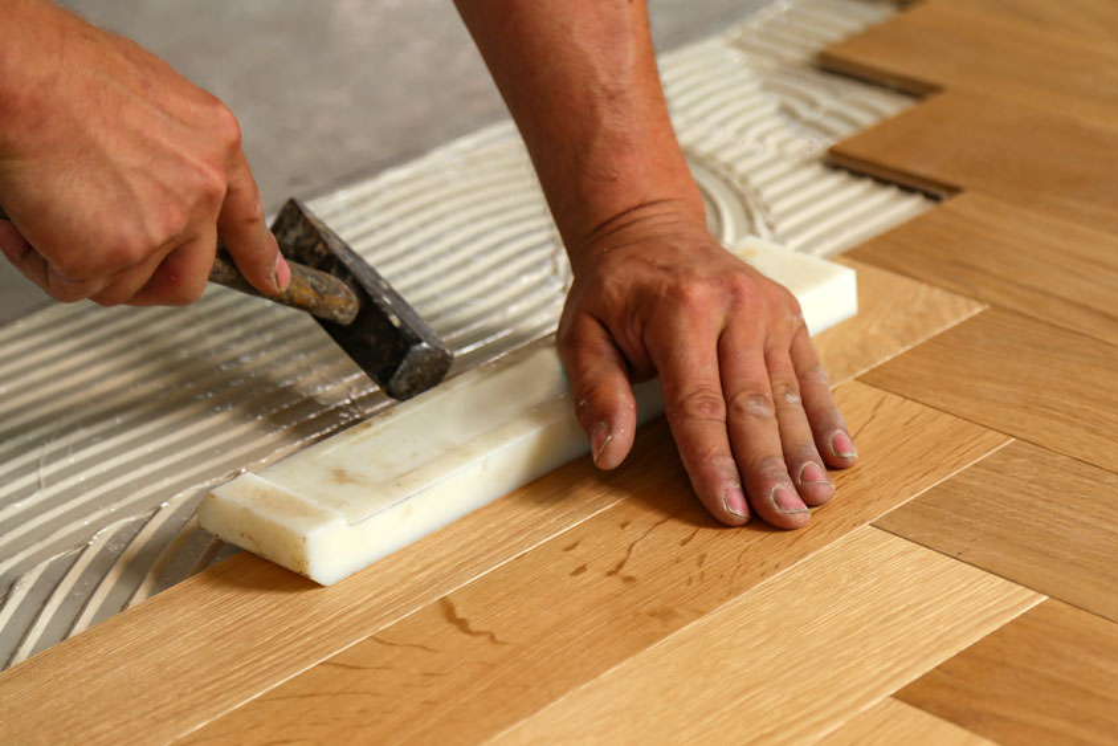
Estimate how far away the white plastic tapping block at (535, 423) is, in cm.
120.6
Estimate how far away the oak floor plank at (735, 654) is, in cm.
111.4
